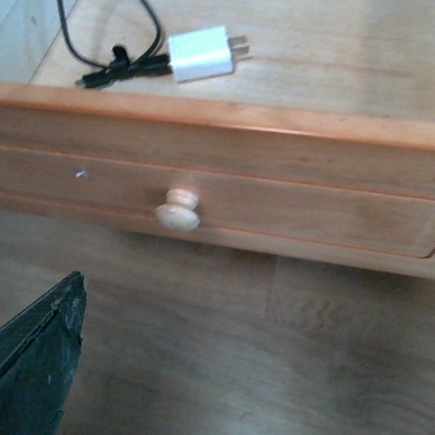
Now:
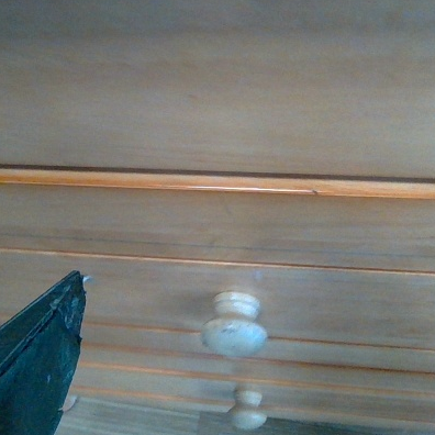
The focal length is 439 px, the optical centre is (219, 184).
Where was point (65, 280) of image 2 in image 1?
on the gripper
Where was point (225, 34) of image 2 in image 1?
out of view
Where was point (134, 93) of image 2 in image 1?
out of view
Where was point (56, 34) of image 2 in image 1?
out of view
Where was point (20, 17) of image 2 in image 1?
out of view
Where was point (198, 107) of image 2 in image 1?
out of view
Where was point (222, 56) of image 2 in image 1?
out of view
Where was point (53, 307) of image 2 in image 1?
on the gripper
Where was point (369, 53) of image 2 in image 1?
out of view
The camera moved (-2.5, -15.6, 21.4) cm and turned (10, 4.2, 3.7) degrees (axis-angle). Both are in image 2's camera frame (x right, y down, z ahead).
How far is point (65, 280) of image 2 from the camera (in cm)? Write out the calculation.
Match in image 1: it moves with the camera, so can't triangulate
Estimated depth ≈ 9.3 cm
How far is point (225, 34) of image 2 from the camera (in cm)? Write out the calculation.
Match in image 1: out of view, so can't triangulate
Estimated depth ≈ 7.8 cm
